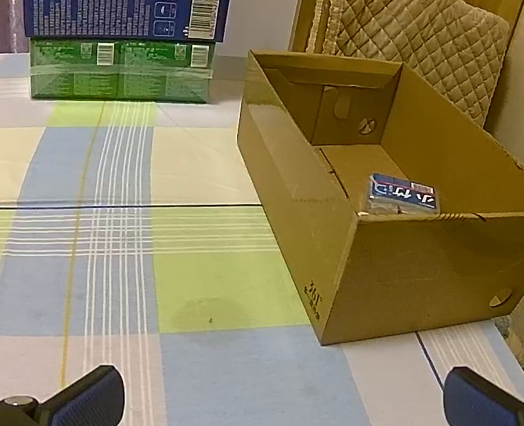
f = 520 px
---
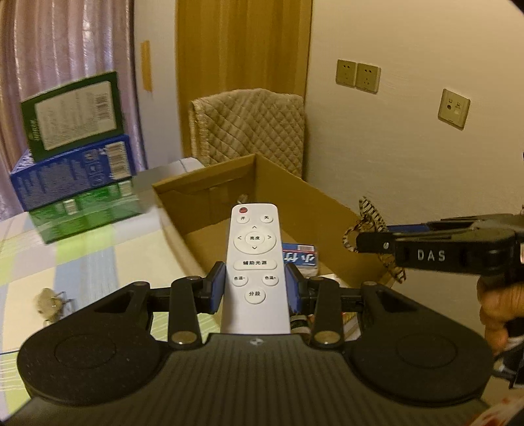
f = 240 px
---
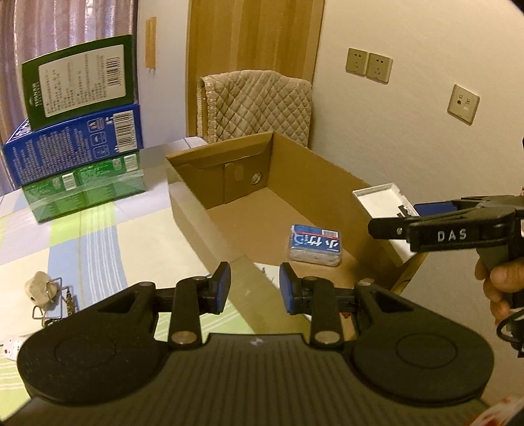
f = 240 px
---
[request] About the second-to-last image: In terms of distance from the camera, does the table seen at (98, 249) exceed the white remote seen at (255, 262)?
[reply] yep
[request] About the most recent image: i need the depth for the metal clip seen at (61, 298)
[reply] 25.9 cm
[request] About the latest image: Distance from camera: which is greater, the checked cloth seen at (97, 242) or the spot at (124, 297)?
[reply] the checked cloth seen at (97, 242)
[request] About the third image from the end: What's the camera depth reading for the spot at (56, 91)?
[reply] 68.4 cm
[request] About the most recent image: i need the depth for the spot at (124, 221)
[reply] 39.8 cm
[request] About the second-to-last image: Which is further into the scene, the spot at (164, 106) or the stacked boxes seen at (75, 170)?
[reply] the spot at (164, 106)
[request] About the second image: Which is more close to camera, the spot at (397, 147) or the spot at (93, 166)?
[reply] the spot at (93, 166)
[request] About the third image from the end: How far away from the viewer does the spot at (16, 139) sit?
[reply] 59.9 cm
